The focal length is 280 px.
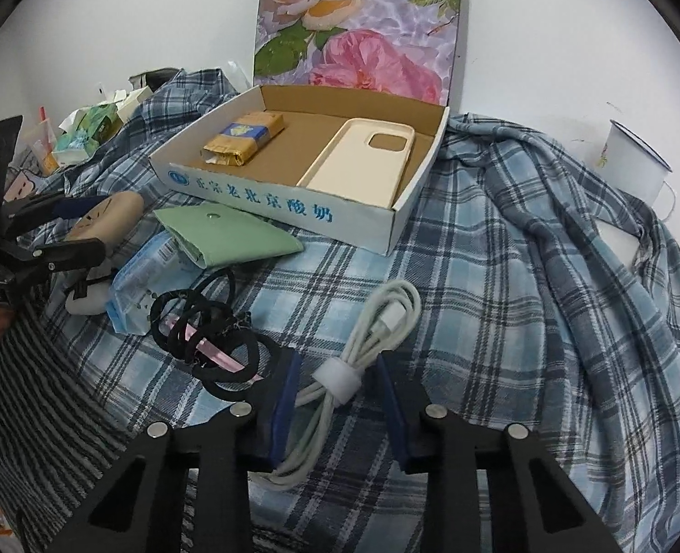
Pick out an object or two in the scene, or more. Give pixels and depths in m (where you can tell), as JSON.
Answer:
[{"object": "white enamel mug", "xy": [632, 162]}, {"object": "coiled white cable", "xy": [380, 322]}, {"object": "pale blue tissue pack", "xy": [143, 272], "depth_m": 0.138}]

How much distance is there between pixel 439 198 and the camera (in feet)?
0.687

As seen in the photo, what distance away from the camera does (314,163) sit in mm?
220

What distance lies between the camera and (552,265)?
144 millimetres

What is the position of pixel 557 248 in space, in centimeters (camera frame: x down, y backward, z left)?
(-2.0, -14.6, -14.5)

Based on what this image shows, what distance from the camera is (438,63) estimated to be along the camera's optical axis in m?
0.238

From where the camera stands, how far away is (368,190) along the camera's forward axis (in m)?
0.209

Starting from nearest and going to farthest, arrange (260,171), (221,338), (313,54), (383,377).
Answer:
(383,377), (221,338), (260,171), (313,54)

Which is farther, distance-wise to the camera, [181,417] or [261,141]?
[261,141]

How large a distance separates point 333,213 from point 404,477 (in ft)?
0.462

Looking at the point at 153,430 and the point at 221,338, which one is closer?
the point at 153,430

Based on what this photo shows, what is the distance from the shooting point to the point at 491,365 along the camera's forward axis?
0.124 metres

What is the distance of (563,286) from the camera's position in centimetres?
13.4

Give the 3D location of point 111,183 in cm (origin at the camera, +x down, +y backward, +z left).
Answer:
(-12.4, -26.0, 29.5)

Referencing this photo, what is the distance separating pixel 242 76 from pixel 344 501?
0.635m

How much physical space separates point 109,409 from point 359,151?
0.923ft

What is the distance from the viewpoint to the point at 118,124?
1.192 ft

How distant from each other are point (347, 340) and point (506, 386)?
0.284ft
